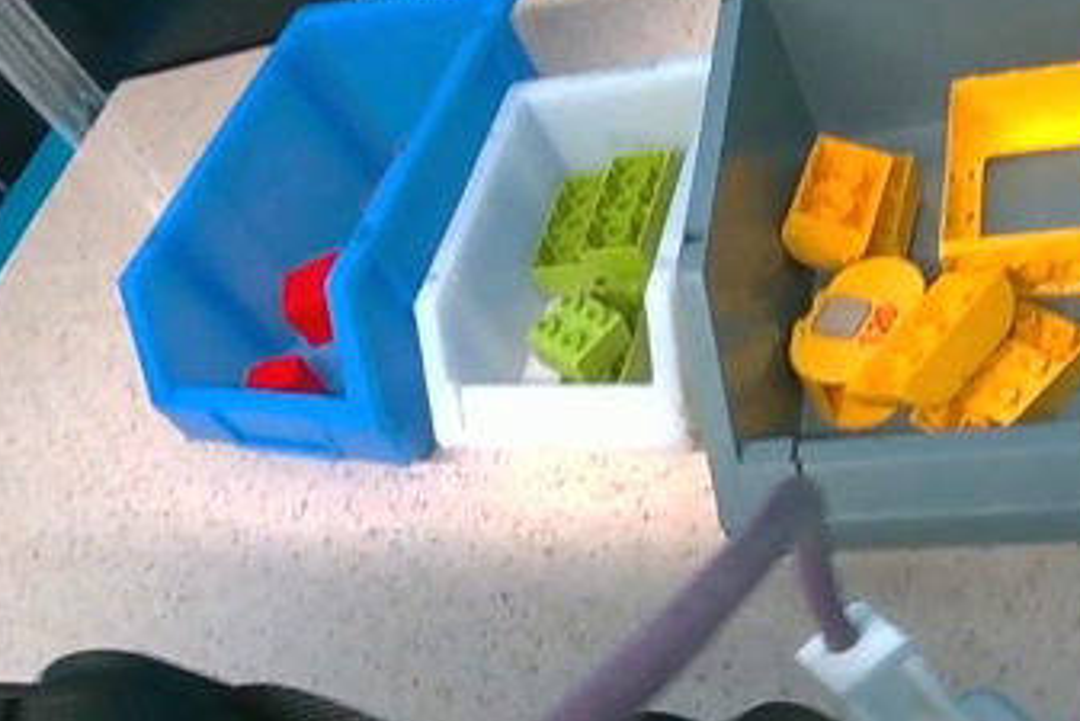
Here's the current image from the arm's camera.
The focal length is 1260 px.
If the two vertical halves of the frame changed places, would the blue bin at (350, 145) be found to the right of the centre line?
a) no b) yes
b) yes
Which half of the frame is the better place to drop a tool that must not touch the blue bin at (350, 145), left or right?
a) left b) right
b) right
